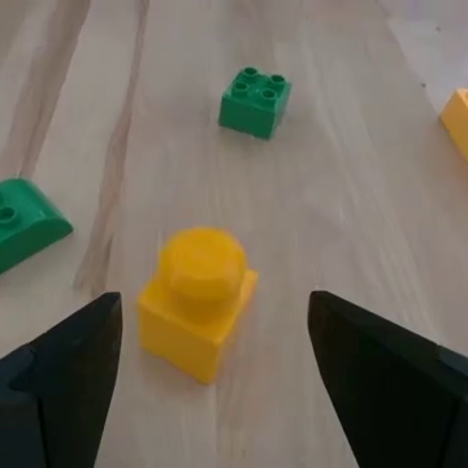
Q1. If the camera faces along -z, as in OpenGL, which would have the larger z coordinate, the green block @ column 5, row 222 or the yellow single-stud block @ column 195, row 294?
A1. the yellow single-stud block

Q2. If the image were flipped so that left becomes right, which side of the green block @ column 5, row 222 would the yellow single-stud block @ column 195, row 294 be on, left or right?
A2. left

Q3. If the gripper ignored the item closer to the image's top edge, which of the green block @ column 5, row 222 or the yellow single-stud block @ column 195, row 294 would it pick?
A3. the yellow single-stud block

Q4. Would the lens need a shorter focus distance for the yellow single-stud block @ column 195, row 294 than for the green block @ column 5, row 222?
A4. yes

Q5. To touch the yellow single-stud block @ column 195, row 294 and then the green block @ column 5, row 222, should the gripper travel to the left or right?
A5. left

